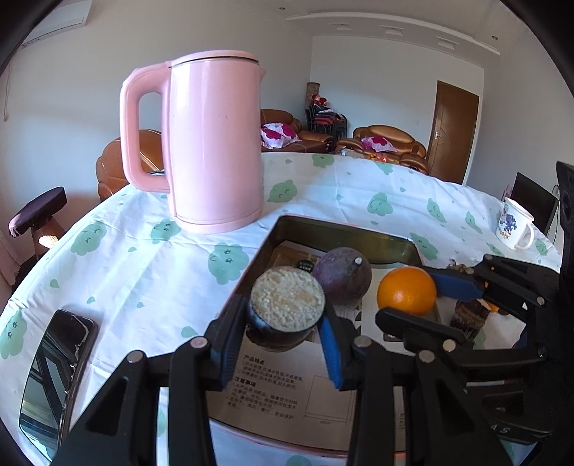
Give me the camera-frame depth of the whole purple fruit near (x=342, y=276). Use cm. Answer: 16.2 centimeters.
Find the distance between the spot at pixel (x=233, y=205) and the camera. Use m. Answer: 0.272 meters.
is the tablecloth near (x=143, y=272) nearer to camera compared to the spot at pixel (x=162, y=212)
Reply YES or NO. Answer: YES.
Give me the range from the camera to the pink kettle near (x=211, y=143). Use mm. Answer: 224 millimeters.
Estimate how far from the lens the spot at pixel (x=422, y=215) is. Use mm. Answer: 346 millimeters.
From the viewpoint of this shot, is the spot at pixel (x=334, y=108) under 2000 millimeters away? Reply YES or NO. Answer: NO.
